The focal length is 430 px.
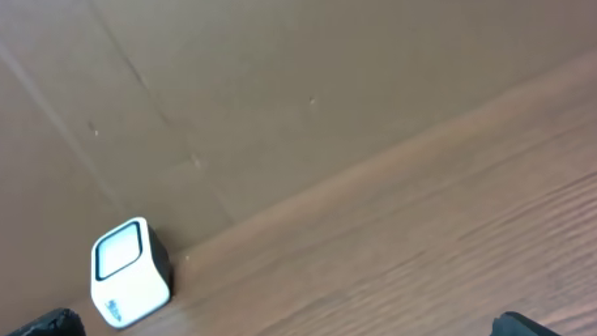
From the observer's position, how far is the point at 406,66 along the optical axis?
59.8 centimetres

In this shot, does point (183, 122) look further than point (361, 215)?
Yes

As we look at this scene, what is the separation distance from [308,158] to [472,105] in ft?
0.819

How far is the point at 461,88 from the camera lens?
24.16 inches

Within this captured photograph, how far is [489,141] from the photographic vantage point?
51.1 cm

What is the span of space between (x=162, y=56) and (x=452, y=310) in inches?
18.49

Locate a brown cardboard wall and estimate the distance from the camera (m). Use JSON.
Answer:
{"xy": [269, 62], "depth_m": 0.584}

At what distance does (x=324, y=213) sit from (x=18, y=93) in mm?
452

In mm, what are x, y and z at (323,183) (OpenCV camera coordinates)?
(37, 23, 634)

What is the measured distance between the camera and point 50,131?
1.965 ft

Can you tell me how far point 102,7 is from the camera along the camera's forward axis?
0.545 metres

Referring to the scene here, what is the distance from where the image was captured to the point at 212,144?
0.621 meters

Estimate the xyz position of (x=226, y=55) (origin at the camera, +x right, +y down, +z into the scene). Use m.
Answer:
(-0.098, -0.153, 0.577)

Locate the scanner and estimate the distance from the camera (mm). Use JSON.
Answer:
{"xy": [127, 273], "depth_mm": 525}

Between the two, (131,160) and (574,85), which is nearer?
(574,85)

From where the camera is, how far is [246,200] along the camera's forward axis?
25.86 inches

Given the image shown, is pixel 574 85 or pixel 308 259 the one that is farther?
pixel 574 85

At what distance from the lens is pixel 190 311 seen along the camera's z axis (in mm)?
501

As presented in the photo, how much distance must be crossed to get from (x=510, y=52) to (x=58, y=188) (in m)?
0.689
